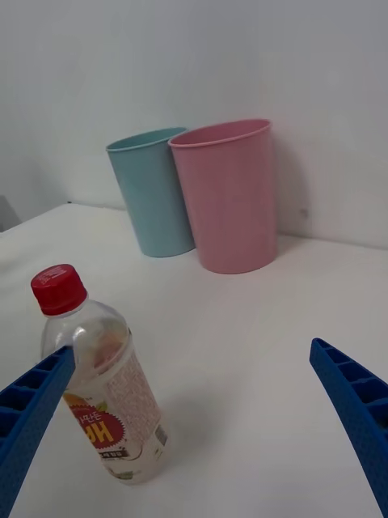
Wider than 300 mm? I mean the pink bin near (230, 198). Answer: No.
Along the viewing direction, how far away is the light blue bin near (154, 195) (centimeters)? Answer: 58.4
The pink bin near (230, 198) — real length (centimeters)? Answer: 26.6
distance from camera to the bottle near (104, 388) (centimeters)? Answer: 22.8
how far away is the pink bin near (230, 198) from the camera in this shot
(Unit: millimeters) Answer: 482
